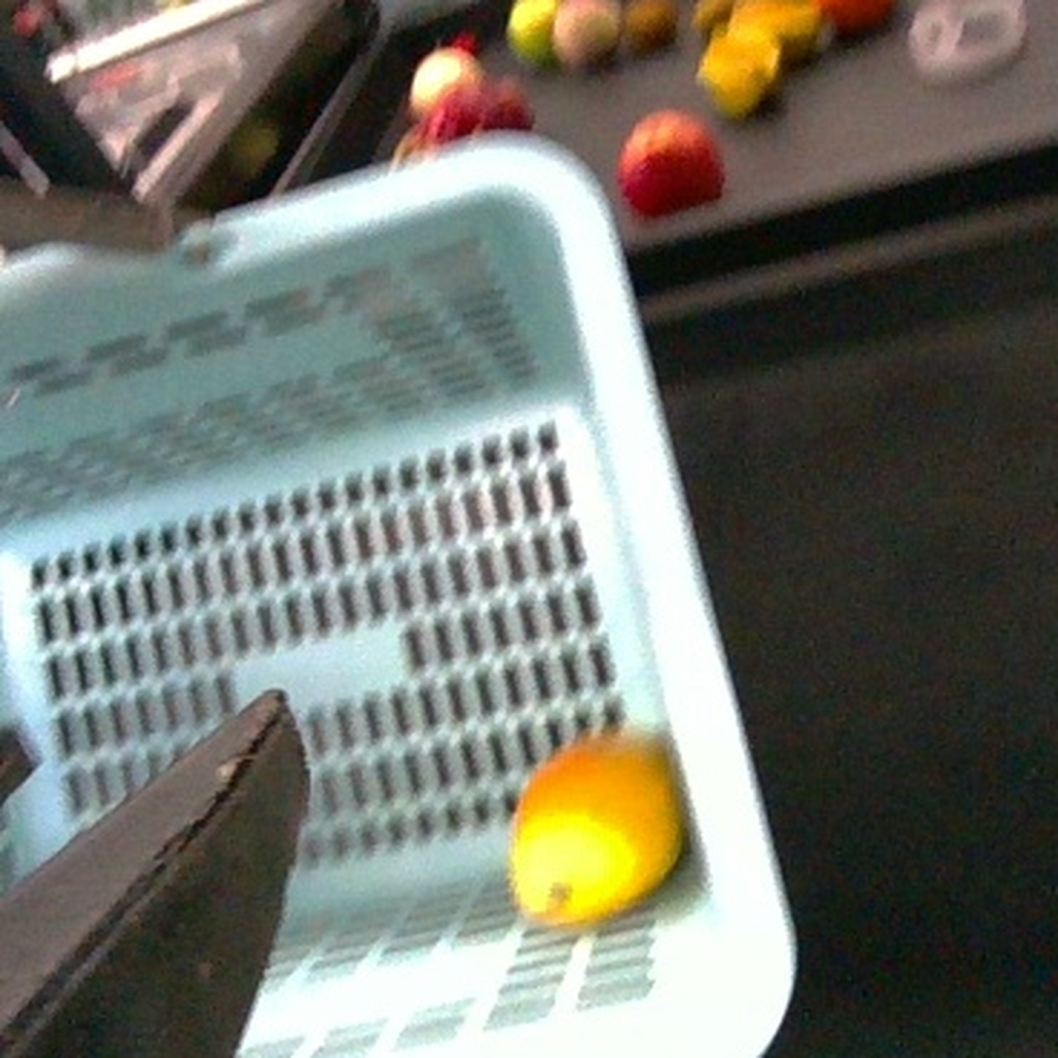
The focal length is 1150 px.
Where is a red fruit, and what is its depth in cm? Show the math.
Pixel: (674, 168)
Edge pixels: (619, 175), (716, 148)
Apparent size = sqrt((716 - 619)**2 + (175 - 148)**2) = 101 px
True size ~ 8.7 cm
Distance from the camera = focal length * true size / apparent size = 1150 * 8.7 / 101 = 99.1 cm
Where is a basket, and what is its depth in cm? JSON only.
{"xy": [334, 449], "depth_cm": 54.2}
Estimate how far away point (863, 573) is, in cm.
67.0
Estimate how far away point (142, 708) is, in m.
0.545
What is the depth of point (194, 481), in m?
0.544
